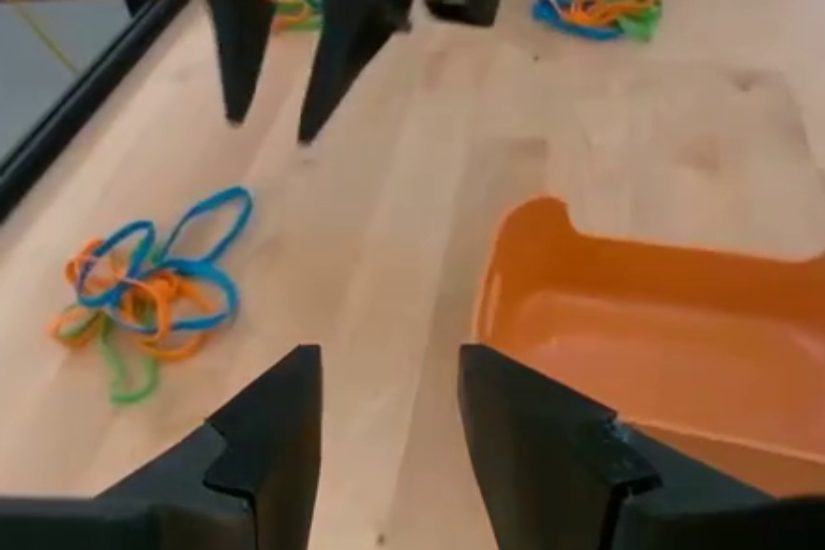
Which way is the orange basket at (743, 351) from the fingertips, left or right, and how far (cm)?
16.5 cm to the right, approximately.
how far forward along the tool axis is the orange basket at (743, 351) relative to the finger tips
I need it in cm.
Estimated 13.6 cm.
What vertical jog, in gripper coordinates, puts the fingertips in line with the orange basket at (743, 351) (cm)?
It's 6.3 cm down in the gripper's frame.
